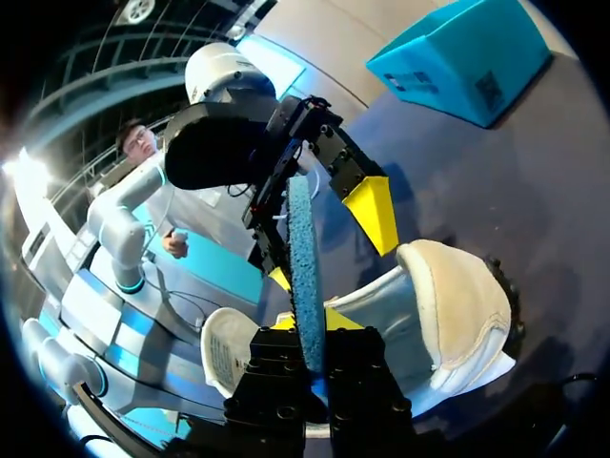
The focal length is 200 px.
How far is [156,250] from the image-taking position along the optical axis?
70.87 inches

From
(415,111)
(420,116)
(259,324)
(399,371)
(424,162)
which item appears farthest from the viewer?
(259,324)

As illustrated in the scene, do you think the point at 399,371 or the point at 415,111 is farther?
the point at 415,111

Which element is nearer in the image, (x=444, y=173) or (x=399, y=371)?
(x=399, y=371)

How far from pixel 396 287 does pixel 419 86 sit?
343 millimetres

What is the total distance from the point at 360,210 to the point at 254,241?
0.881 m

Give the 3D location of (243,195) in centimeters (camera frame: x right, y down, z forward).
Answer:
(-35.3, -18.6, 89.0)

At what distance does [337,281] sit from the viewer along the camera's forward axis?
29.6cm

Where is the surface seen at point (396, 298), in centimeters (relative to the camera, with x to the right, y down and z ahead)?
(5.2, 4.2, 12.1)

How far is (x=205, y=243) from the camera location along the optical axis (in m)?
2.415

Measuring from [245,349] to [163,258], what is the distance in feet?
8.230

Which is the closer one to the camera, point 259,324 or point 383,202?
point 383,202

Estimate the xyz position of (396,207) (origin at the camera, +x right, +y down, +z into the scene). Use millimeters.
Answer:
(110, -38, 266)

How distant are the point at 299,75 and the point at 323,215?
1.510 metres

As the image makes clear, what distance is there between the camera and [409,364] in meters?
0.138

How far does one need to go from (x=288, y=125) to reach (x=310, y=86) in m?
1.799

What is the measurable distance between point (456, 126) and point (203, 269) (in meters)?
2.637

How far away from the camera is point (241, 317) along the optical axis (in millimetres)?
124

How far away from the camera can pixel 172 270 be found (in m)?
1.876

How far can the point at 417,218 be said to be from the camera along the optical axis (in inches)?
8.77

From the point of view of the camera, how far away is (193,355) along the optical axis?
20.78 inches

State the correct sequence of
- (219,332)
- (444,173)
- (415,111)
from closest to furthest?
(219,332), (444,173), (415,111)

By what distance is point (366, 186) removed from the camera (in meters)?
0.109
